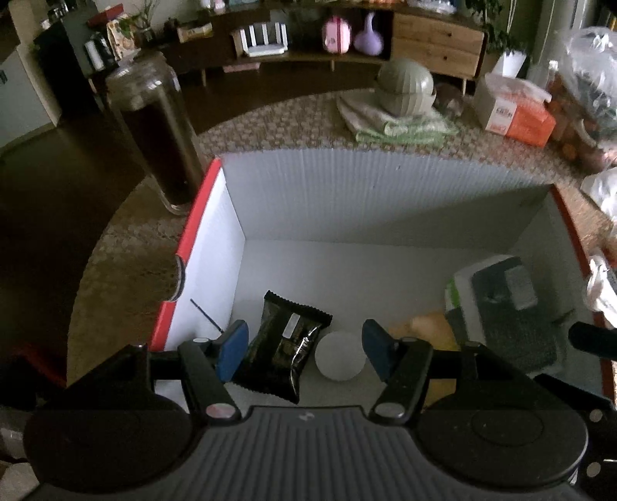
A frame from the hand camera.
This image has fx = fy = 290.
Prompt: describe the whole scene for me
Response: a gripper with blue fingertips is reaching over an open white box with a few items inside, sitting on a speckled round table. other things are spread around the box, including a tall jar and a striped round pot on a folded cloth. behind the table there's a dark floor and some low wooden furniture.

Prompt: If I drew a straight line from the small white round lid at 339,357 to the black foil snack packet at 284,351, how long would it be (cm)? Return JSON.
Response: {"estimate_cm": 4.2}

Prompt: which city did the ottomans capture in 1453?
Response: they captured constantinople.

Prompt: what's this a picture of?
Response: a robot-style gripper over an open white box holding a few small items on a cluttered table.

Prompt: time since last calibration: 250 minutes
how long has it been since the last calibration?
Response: 250 minutes

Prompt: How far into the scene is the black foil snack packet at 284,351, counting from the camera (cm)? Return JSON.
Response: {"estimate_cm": 19.7}

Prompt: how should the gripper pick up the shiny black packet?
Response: pinch it gently, don't crush it

